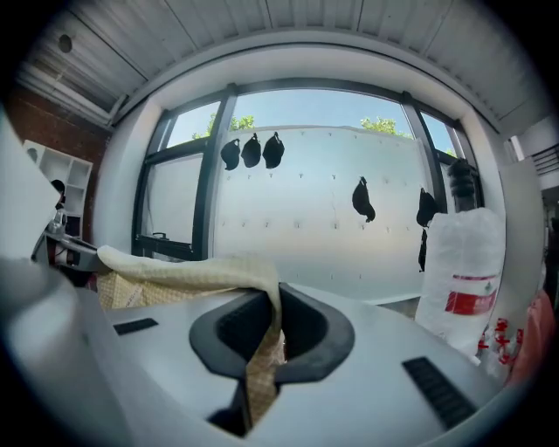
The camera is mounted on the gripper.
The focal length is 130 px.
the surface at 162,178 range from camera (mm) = 962
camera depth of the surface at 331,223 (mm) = 753
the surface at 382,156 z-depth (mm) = 724
